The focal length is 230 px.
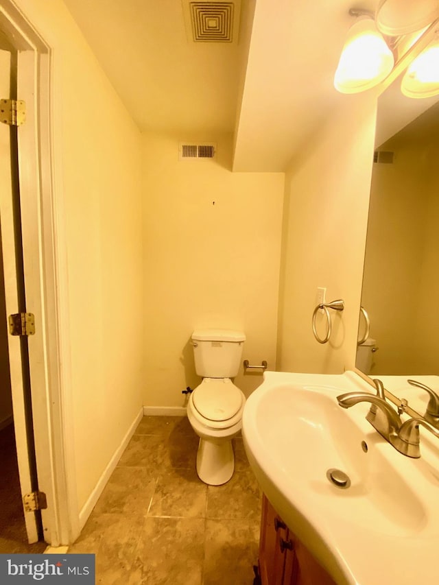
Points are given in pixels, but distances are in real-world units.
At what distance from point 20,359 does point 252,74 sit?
1.46 metres

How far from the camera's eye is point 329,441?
785 millimetres

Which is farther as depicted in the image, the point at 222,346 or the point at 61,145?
the point at 222,346

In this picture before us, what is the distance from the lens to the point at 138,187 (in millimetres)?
1801

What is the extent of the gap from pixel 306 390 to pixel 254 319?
43.1 inches

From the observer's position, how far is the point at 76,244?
3.46ft

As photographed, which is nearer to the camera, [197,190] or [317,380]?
[317,380]

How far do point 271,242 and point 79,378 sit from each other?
5.18 feet

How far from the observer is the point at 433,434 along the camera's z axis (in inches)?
23.6

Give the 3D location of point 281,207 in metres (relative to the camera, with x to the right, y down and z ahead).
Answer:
(0.50, -0.69, 1.87)

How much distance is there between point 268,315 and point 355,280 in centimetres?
104

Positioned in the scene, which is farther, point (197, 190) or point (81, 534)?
point (197, 190)

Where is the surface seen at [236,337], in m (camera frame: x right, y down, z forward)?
(0.13, 0.35, 1.80)

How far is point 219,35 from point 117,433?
2.25 meters

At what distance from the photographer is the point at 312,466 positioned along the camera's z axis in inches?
28.0

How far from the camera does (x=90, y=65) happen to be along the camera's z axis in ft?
3.66

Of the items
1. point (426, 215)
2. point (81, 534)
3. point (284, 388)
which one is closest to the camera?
point (426, 215)

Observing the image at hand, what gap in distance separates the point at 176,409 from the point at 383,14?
2.39 metres

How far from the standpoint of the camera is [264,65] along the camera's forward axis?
843mm

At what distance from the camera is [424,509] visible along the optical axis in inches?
18.0

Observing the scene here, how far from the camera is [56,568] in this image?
93cm

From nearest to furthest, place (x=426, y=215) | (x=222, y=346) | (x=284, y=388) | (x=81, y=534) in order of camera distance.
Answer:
(x=426, y=215)
(x=284, y=388)
(x=81, y=534)
(x=222, y=346)

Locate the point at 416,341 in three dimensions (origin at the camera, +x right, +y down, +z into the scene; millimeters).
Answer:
(613, 154, 722)
